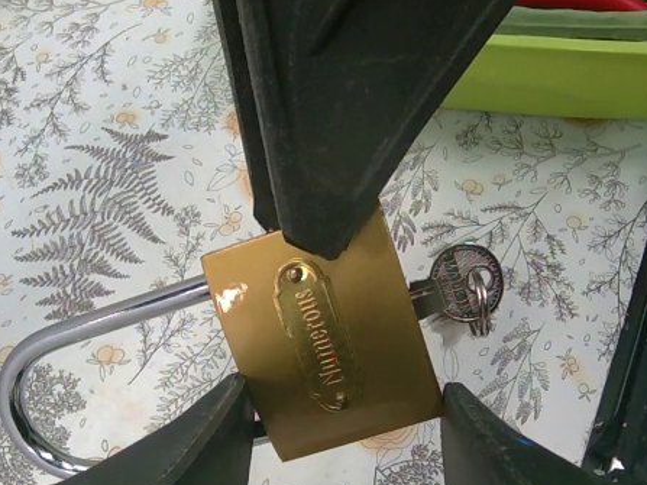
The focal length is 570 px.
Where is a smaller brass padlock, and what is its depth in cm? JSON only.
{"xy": [324, 333], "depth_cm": 13.4}
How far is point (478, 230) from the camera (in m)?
0.356
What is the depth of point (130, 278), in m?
0.349
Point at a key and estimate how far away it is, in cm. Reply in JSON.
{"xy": [462, 288], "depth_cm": 13.7}
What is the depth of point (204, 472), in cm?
9.9
